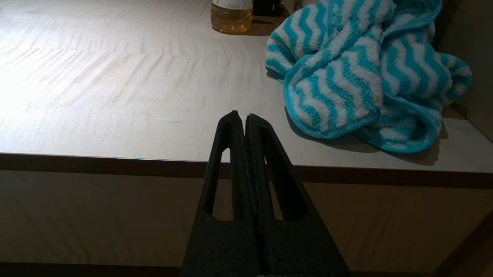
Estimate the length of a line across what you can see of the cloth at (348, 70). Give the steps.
Actual size ≈ 16.9 cm
Edges: (284, 101), (434, 31)
Apparent size = sqrt((434 - 284)^2 + (101 - 31)^2) = 166 px
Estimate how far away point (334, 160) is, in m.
0.286
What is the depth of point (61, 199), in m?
0.288
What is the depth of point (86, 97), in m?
0.332
